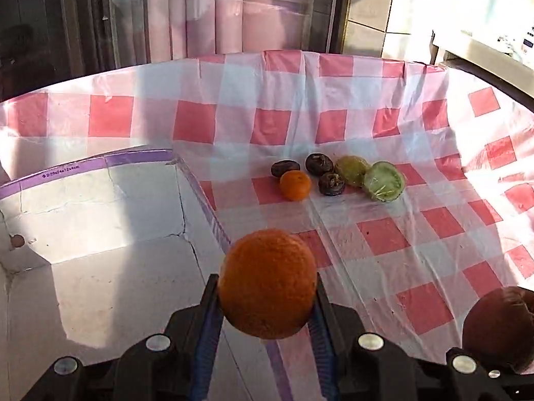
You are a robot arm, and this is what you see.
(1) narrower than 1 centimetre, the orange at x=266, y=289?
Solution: no
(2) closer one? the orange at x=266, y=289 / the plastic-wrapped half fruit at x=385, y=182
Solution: The orange is nearer.
